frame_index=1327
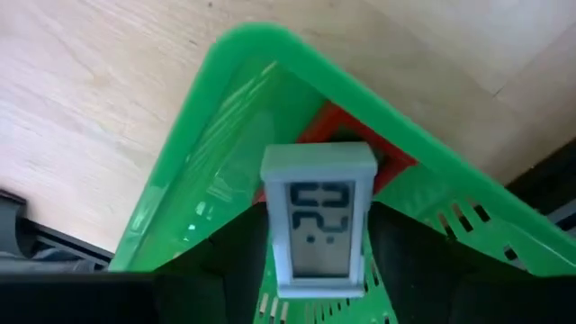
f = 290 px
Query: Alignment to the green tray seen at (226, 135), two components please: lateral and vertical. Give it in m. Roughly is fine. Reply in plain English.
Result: Shift 0.04 m left and 0.02 m up.
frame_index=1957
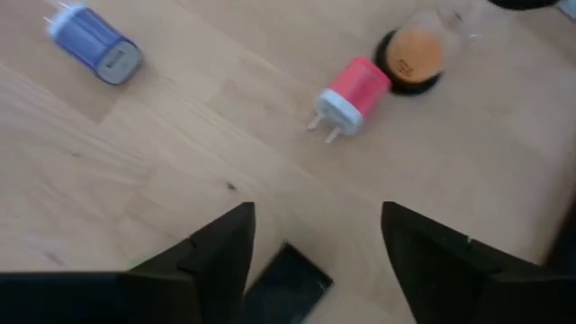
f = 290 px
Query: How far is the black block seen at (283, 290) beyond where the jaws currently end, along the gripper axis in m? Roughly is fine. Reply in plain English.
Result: I'd say 0.04 m.
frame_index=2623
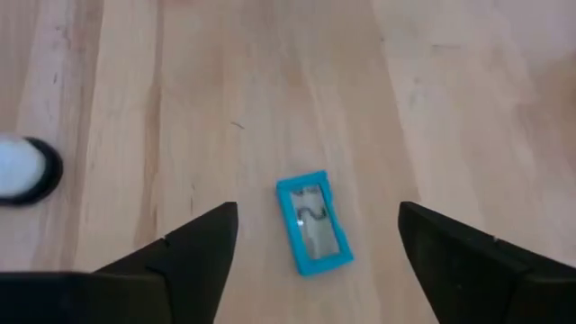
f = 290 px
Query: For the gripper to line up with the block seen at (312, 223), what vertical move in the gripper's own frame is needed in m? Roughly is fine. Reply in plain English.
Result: 0.05 m down in the tool frame.
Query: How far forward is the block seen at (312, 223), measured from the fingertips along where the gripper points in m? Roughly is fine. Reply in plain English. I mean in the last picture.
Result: 0.08 m.
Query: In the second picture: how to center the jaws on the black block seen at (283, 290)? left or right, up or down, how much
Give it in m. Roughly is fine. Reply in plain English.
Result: Jog 0.01 m left and 0.07 m down.
